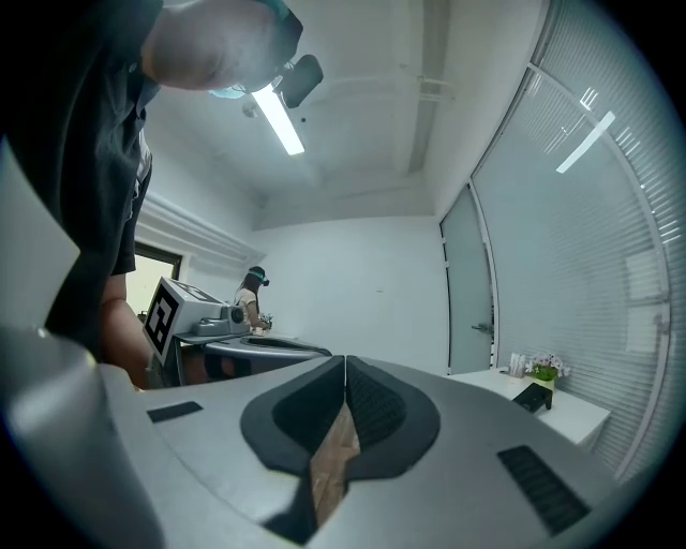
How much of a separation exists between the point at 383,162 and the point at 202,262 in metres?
3.291

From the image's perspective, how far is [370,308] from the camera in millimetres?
2139

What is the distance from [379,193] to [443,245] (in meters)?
1.281

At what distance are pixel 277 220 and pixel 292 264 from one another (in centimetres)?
97.0

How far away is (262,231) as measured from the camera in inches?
111.24

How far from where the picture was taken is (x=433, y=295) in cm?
198.5

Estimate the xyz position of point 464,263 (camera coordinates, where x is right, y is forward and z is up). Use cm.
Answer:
(128.4, 150.0, 10.5)

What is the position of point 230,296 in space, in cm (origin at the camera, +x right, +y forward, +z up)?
(-198.0, 248.2, -40.9)

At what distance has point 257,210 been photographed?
2.944 metres

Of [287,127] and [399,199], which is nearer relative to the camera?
[287,127]

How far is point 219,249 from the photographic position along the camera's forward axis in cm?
210.4

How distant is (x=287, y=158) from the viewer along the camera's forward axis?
7.136 ft

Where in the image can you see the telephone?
[534,397]

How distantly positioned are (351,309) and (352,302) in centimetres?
9.0

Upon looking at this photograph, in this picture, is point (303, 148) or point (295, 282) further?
point (295, 282)

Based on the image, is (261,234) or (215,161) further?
(261,234)

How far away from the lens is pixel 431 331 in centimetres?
190.1

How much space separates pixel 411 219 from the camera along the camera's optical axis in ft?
7.427
